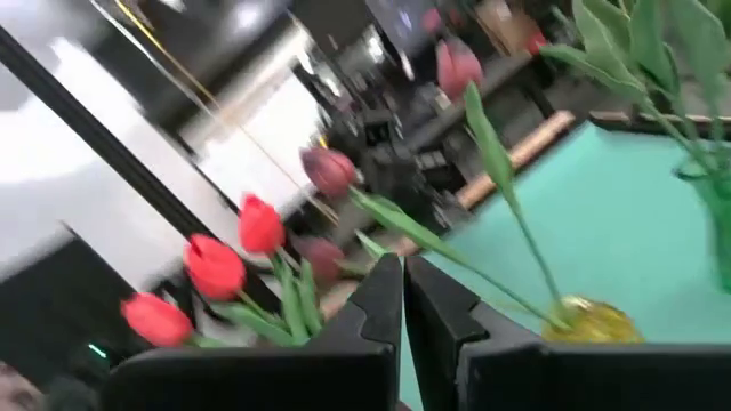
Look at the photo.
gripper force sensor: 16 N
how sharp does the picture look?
a bit soft and blurry

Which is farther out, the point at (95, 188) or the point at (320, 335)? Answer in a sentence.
Of the pair the point at (95, 188) and the point at (320, 335), the one farther out is the point at (95, 188).

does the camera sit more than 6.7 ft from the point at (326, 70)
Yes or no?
Yes

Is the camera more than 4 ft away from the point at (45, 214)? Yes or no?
Yes

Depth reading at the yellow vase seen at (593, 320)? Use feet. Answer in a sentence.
The yellow vase seen at (593, 320) appears at a camera distance of 0.9 ft.

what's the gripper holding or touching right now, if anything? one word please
nothing

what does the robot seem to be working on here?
arranging tulips in vases

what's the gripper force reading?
16 newtons

